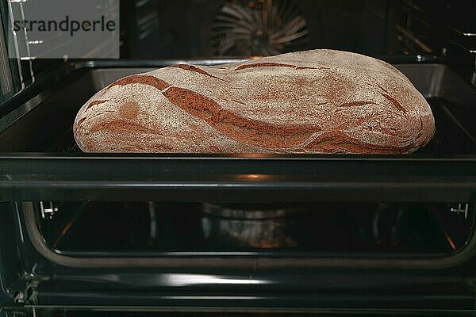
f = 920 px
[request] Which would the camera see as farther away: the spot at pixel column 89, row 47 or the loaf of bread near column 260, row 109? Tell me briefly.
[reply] I think the spot at pixel column 89, row 47.
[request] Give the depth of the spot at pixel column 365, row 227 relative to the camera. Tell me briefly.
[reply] Its depth is about 93.3 cm.
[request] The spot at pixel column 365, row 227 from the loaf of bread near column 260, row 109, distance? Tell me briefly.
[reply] It's about 16.4 cm.
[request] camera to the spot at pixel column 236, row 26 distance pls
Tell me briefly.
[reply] It's roughly 117.6 cm from the lens.
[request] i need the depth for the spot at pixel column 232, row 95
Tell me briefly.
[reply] Around 90.4 cm.
